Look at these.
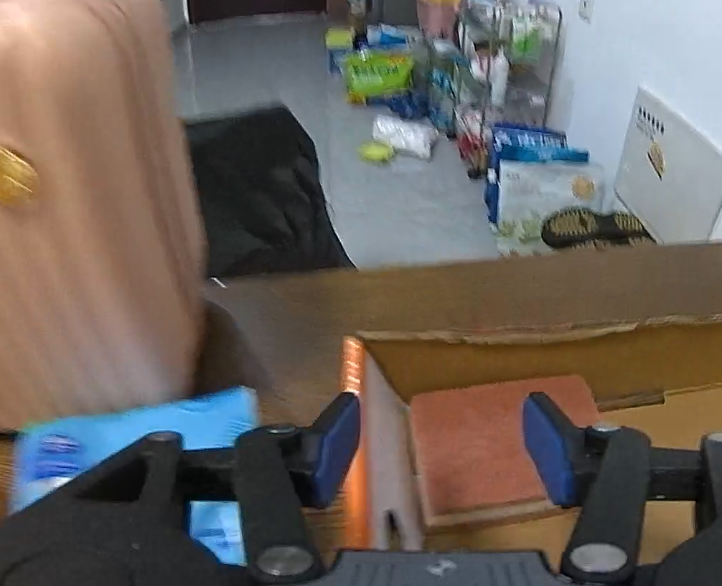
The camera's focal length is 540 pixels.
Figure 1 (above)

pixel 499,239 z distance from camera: 1558 mm
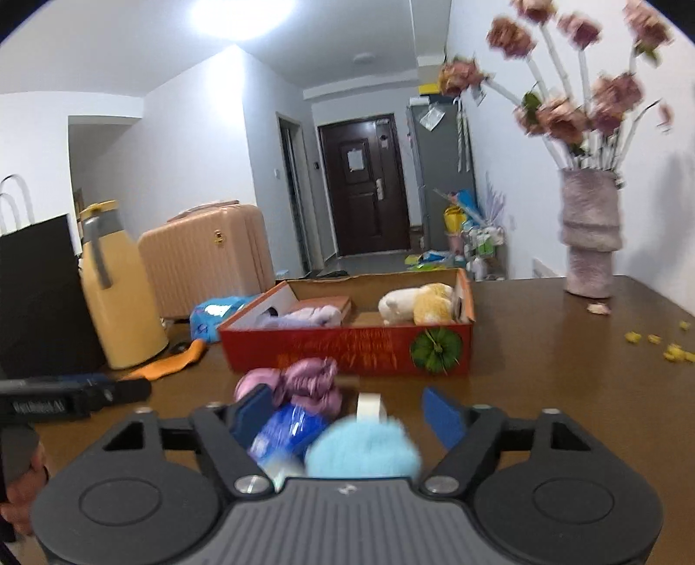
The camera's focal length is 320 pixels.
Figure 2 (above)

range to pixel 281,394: 322 mm
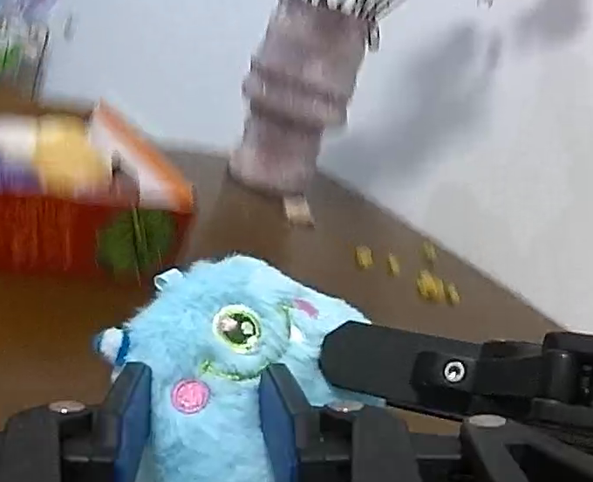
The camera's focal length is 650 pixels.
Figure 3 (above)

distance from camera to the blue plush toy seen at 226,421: 145 mm
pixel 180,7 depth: 1415 mm
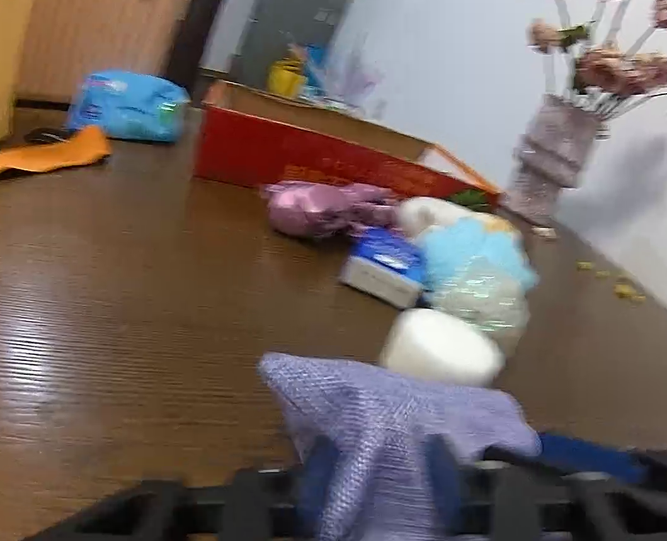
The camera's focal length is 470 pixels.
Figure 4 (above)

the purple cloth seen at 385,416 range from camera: 143 mm
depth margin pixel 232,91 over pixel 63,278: 354 mm
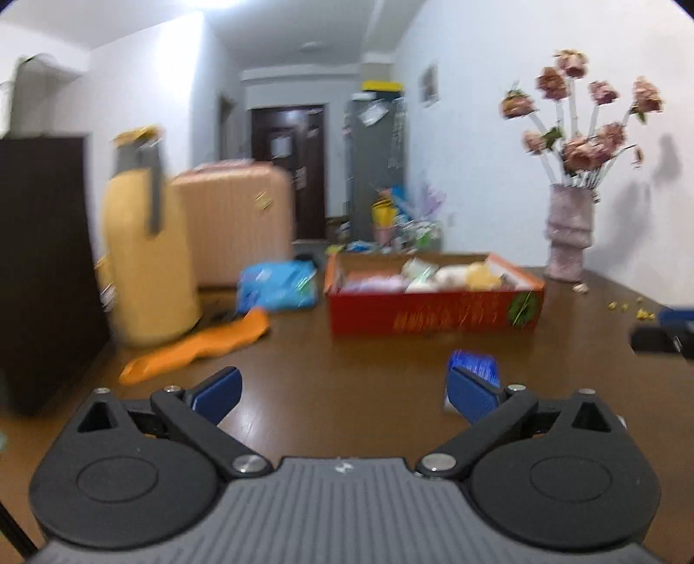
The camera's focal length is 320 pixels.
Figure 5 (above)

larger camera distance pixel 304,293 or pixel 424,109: pixel 424,109
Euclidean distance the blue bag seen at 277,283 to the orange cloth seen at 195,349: 181 mm
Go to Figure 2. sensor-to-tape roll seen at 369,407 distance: 277 mm
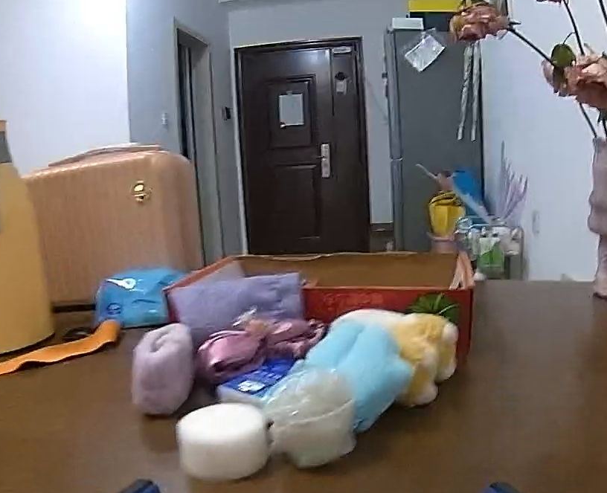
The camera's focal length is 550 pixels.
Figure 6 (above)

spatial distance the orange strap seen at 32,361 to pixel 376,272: 465 mm
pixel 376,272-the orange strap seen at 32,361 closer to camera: the orange strap seen at 32,361
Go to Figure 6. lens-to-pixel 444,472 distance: 323 mm
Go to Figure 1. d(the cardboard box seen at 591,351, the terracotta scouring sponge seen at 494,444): 77 mm
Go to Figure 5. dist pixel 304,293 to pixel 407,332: 188 mm
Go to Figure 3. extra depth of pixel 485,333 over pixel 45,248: 231 mm
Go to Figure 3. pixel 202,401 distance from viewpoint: 148 mm
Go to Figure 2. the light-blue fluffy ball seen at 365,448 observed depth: 210 mm
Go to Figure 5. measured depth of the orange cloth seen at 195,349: 397 mm
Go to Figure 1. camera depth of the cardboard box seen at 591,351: 269 mm
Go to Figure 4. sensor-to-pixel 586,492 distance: 77 mm
